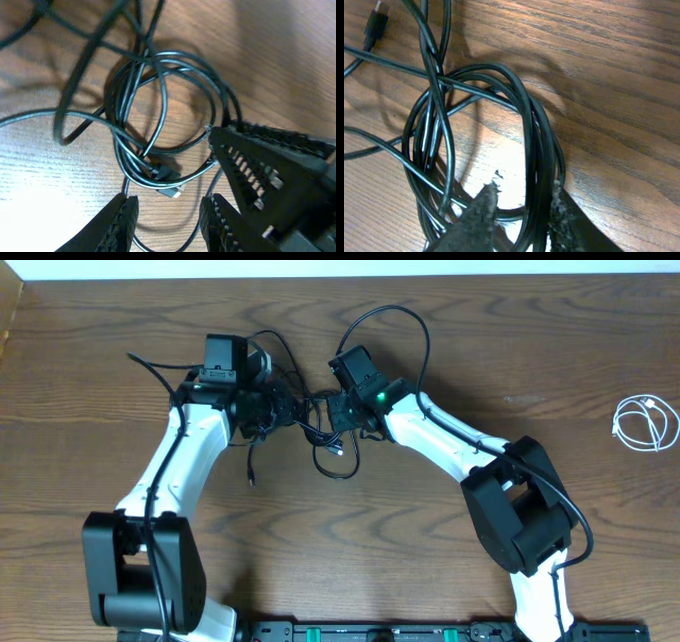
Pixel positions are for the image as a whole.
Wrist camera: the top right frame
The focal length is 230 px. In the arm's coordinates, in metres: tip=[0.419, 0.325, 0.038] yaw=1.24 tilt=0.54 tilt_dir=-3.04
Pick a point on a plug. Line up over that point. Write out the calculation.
Plug: at (377, 25)
Where the gripper would land: (517, 205)
Offset right in the picture: about -0.110 m
Offset up in the picture: about 0.108 m
Picture right, in the arm's axes = (cos(yaw), sin(yaw)) = (cos(1.24), sin(1.24)) = (0.325, 0.946)
Picture up, in the arm's axes = (-sin(yaw), cos(yaw)) = (-0.946, 0.325)
Move = offset right * picture right + offset up * picture up = -0.110 * (0.325, 0.946) + 0.108 * (-0.946, 0.325) = (-0.138, -0.069) m
Goal = tip + move = (0.419, 0.325) + (-0.138, -0.069) = (0.281, 0.256) m
Distance to move = sqrt((-0.138)^2 + (-0.069)^2) = 0.154 m
Already lined up (within 0.02 m)? 0.154 >= 0.02, so no
